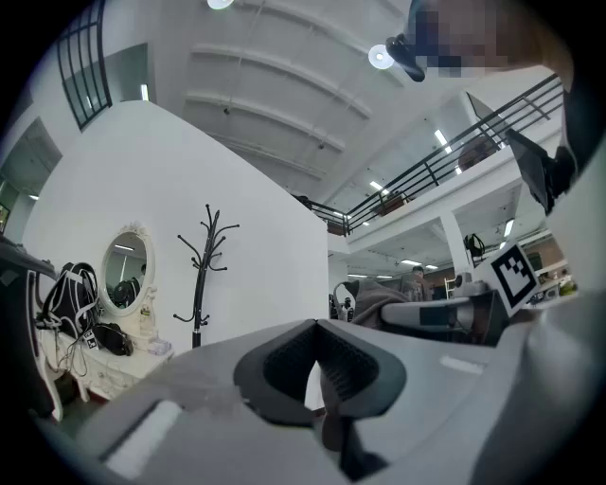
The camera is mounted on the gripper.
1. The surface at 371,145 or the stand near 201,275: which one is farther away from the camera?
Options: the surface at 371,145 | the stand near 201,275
the surface at 371,145
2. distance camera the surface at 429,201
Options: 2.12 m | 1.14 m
2.12 m
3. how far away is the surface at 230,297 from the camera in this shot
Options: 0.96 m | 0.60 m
0.96 m
